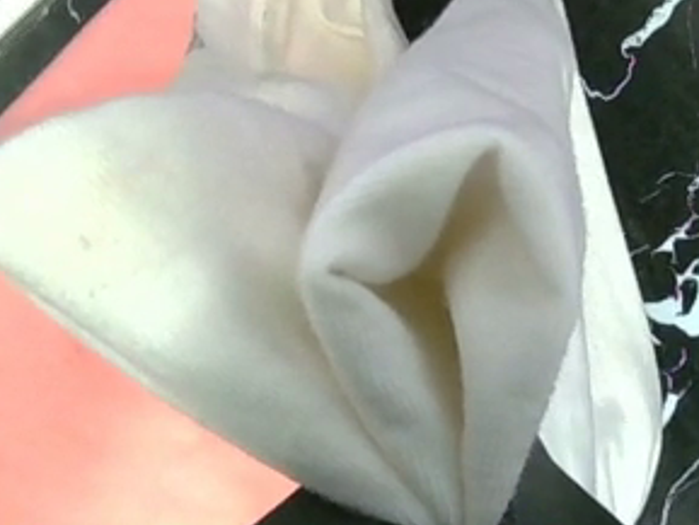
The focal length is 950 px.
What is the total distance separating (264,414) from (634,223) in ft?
0.92

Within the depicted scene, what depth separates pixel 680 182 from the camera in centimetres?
34.9

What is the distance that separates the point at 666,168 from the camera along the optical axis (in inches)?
13.69

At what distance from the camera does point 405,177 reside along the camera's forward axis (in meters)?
0.10

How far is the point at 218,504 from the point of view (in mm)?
325

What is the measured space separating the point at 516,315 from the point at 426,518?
23 millimetres

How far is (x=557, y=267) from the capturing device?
0.323ft

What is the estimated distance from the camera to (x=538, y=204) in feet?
0.33

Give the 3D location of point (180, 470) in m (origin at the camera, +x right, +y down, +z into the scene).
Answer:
(-0.056, 0.070, 0.324)

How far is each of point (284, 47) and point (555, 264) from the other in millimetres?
158

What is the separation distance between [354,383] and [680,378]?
29.3cm

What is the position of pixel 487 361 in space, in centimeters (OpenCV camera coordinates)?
(1.4, 1.0, 9.6)

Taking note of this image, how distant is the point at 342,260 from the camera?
99mm

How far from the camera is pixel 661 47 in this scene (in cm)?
34.3

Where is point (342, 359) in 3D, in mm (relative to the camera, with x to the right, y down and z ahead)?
(-1, 10, 97)

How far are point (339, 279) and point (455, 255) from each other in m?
0.01

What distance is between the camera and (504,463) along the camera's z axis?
0.304 feet
